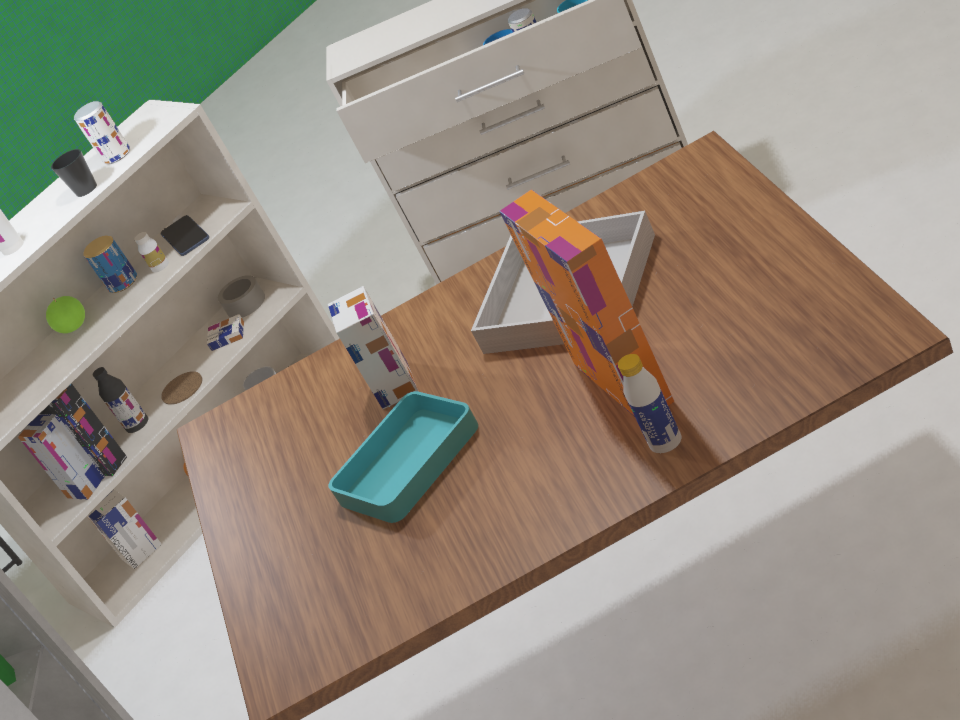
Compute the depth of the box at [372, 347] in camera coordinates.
7.7 feet
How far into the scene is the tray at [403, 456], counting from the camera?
7.5 feet
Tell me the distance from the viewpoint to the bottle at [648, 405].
6.6 feet
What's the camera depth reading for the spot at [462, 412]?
7.5 feet
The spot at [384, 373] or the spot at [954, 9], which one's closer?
The spot at [384, 373]
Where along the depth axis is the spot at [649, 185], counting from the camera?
8.5 feet
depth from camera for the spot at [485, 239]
11.4 feet
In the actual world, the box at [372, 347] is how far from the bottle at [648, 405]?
1.7 feet
